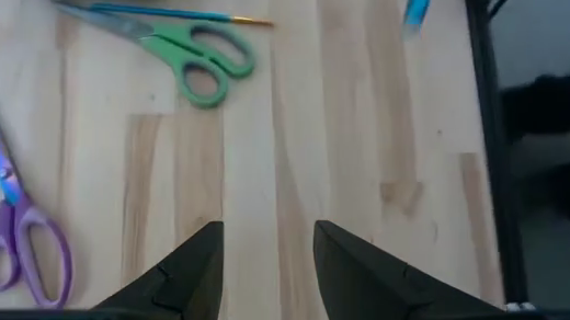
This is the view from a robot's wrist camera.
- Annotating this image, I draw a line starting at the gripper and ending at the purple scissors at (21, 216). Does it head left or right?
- Left.
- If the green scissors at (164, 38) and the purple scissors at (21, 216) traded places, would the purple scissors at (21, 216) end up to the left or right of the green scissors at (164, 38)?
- Right.
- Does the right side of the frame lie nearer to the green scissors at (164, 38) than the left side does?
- No.
